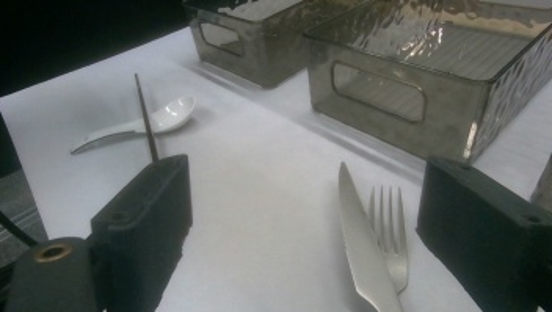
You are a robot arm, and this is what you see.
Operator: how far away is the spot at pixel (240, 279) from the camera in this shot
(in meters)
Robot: Estimated at 0.207 meters.
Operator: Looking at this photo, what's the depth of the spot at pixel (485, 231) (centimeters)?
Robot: It's roughly 7.6 centimeters from the lens.
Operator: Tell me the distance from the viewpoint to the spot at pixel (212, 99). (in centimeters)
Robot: I'd say 37.9 centimeters.
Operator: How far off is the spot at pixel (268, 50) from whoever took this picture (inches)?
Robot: Somewhere near 13.7 inches.
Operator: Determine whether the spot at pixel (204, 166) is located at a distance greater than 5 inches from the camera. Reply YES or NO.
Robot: YES
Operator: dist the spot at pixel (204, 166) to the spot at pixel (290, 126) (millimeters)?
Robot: I get 88 millimeters.
